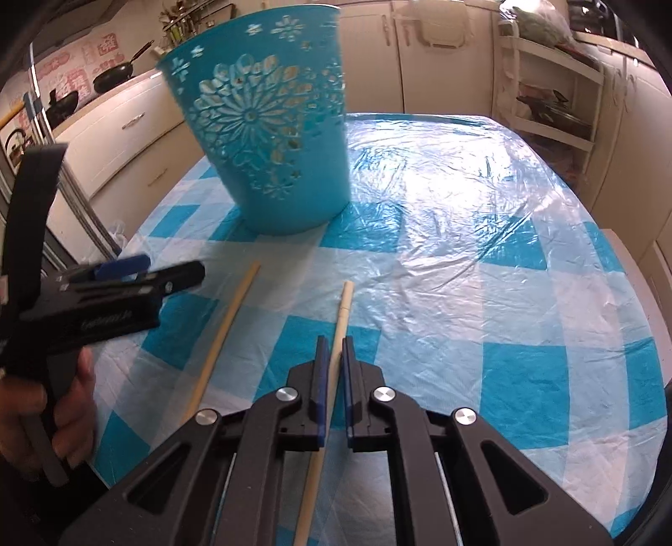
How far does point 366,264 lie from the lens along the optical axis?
6.49 inches

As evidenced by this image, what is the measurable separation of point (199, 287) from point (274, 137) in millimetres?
121

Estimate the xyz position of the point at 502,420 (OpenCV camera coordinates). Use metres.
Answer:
(0.078, 0.065, 0.089)

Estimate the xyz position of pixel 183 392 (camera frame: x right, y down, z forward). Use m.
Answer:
(-0.092, 0.067, 0.126)

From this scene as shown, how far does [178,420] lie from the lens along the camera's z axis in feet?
0.375

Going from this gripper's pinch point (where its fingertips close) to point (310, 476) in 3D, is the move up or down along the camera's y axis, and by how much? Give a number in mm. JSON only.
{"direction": "down", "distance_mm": 51}

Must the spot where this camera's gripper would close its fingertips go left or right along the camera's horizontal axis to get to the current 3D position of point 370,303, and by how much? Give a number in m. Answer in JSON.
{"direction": "right", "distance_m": 0.019}

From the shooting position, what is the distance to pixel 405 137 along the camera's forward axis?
0.275 m

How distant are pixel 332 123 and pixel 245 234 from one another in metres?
0.115

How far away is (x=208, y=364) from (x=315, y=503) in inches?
3.87

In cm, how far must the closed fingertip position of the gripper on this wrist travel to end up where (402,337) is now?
3.4

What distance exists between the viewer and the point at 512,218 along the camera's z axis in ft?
0.547

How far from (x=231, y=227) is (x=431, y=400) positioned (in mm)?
208

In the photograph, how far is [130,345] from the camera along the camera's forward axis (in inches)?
6.04

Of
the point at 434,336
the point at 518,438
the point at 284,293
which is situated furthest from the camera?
the point at 284,293

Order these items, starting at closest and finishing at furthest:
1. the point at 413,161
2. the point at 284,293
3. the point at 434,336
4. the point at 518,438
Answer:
the point at 518,438 → the point at 434,336 → the point at 284,293 → the point at 413,161

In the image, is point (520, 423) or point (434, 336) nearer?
point (520, 423)

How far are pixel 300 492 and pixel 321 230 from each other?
0.171 metres

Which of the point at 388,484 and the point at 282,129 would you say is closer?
the point at 388,484

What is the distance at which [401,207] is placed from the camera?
7.65 inches

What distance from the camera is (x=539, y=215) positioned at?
0.531ft

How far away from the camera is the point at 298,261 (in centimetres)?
17.7

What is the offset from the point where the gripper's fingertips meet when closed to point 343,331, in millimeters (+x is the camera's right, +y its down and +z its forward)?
(3, -10, 8)

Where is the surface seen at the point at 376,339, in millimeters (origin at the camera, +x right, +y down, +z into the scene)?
(21, 30, 131)

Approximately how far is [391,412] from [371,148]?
27.6 cm

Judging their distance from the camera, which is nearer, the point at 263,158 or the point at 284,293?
the point at 263,158

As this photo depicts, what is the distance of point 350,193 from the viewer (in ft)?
0.684
